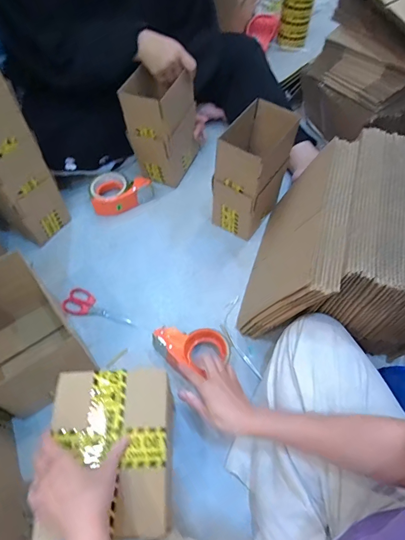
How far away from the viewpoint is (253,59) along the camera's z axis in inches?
38.34

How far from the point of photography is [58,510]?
1.244 feet

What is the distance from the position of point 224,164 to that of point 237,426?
47.5 centimetres

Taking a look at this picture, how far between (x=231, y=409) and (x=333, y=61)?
798 mm

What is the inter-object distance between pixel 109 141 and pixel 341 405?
0.830m

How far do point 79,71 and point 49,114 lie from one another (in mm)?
130

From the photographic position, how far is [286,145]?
757 millimetres

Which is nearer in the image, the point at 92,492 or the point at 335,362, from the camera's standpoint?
the point at 92,492

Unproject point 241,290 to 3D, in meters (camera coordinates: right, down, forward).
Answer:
(0.083, 0.043, 0.788)

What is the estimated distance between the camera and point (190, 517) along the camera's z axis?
565 mm

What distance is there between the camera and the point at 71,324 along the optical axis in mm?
751

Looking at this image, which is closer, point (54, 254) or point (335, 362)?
point (335, 362)

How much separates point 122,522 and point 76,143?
856mm

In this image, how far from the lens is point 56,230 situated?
2.832 ft

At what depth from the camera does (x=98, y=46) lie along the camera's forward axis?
2.815ft

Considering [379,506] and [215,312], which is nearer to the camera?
[379,506]

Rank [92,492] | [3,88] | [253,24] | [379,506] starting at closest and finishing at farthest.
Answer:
1. [92,492]
2. [379,506]
3. [3,88]
4. [253,24]

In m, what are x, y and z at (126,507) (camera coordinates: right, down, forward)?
(-0.090, 0.282, 0.434)

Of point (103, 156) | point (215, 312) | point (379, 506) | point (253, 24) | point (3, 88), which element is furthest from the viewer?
point (253, 24)

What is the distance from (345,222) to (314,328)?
0.178 m

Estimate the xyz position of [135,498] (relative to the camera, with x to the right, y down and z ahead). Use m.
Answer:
(-0.080, 0.274, 0.439)

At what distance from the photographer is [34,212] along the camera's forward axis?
0.789 m

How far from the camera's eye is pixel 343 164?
0.655m
